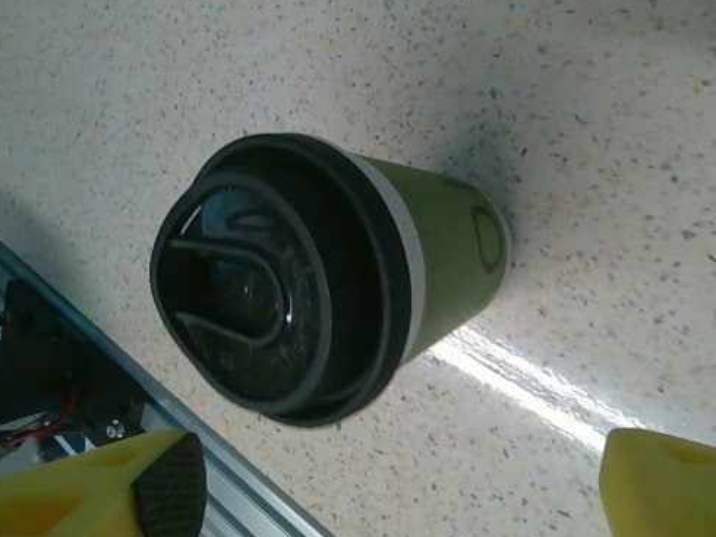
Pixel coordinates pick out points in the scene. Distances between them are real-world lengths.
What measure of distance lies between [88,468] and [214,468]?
334 millimetres

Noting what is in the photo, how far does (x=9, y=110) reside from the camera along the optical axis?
50.8cm

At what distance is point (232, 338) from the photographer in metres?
0.171

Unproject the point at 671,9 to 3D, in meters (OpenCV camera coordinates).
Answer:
(0.114, -0.094, 0.197)

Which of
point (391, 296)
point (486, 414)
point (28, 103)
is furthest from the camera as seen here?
point (28, 103)

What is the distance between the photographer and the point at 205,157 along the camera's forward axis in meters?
0.359

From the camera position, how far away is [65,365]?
17.90 inches

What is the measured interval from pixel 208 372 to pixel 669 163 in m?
0.178

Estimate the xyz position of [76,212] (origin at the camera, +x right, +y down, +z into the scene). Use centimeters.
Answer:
(-22.0, -4.4, 45.8)

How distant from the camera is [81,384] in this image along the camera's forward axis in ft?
1.517

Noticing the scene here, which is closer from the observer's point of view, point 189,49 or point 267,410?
point 267,410

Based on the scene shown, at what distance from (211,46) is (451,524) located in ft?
0.981

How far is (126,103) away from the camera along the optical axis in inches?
15.89

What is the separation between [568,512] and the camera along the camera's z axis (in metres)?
0.246

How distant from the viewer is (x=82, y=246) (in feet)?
1.507

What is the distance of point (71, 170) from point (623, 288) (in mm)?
415

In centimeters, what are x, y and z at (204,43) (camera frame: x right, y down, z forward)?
(-9.4, -13.8, 34.9)

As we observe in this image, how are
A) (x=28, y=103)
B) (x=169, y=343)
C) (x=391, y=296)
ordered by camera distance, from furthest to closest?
(x=28, y=103) > (x=169, y=343) > (x=391, y=296)

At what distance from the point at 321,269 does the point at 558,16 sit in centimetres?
15.7

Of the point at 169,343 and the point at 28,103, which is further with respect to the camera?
the point at 28,103

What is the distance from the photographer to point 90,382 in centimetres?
45.8

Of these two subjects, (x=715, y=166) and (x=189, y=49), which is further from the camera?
(x=189, y=49)

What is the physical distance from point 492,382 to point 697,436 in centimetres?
8.4
